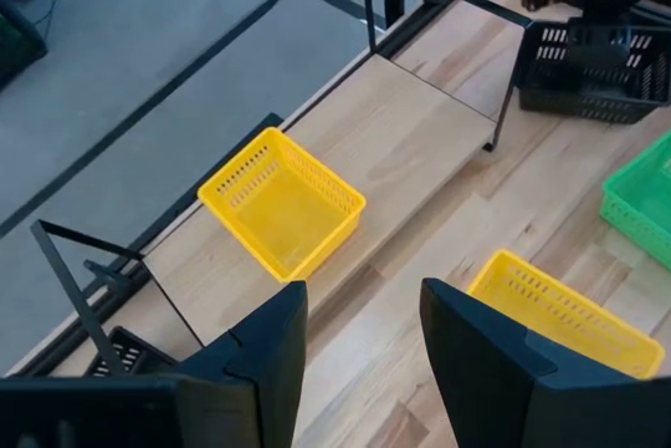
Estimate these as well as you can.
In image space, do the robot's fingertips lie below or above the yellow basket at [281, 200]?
below
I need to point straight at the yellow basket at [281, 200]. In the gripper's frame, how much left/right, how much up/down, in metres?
0.064 left and 0.078 down
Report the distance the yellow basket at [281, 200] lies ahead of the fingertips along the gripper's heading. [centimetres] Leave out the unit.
36.5
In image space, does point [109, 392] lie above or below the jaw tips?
below
